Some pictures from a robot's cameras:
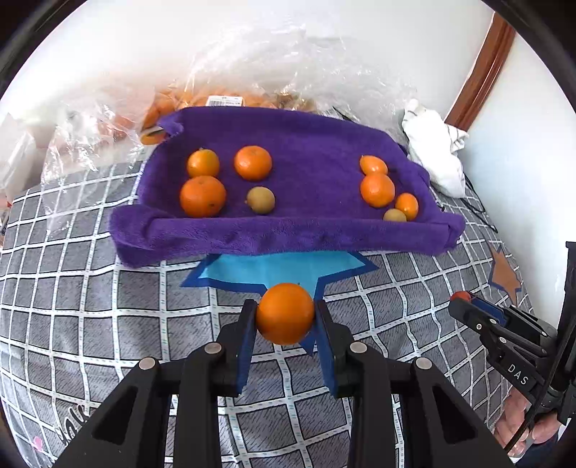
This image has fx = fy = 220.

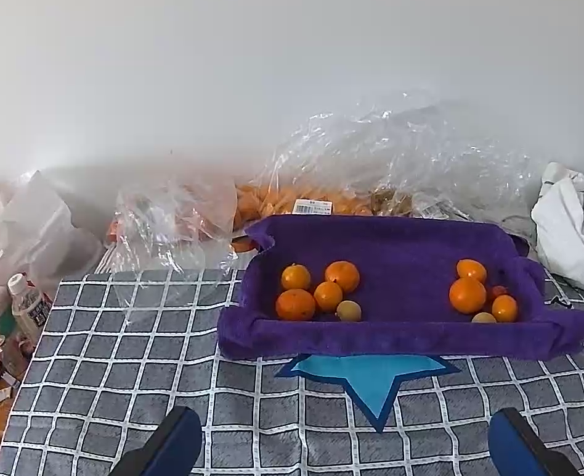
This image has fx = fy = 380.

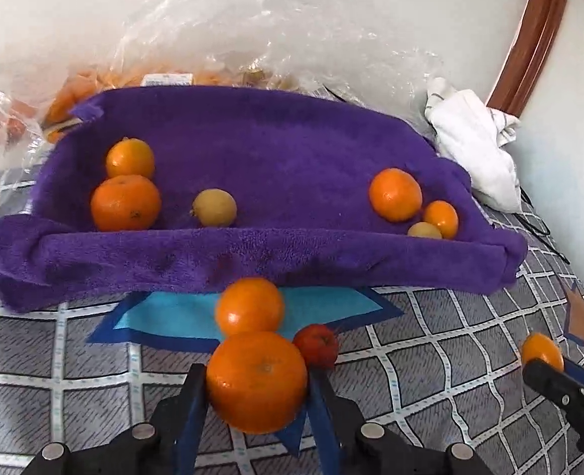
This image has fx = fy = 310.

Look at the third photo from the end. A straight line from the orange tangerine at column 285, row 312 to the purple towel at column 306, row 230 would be 9.0 centimeters long.
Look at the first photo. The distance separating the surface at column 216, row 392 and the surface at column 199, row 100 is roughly 37.0 centimeters.
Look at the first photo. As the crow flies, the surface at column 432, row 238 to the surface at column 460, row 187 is 18.7 centimeters.
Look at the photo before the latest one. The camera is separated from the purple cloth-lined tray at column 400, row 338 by 34.4 centimeters.
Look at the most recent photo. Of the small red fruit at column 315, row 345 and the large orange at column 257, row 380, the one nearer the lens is the large orange.
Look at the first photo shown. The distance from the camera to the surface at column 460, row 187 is 29.1 centimeters.
